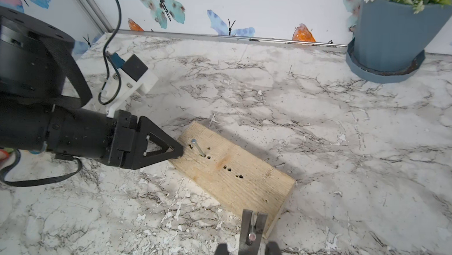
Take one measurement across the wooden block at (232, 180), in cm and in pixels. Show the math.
Actual size ≈ 17.1 cm
Edges: (184, 152), (281, 209)
Apparent size = √((281 − 184)² + (209 − 152)²) = 113 px
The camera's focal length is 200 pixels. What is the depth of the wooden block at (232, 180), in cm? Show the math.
Depth = focal length × actual size ÷ apparent size = 200 × 17.1 ÷ 113 = 30.3 cm
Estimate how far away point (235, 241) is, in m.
0.278
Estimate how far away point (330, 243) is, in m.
0.259
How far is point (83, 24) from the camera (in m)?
0.633
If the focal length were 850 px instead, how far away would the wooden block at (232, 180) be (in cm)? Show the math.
Depth = focal length × actual size ÷ apparent size = 850 × 17.1 ÷ 113 = 128.6 cm
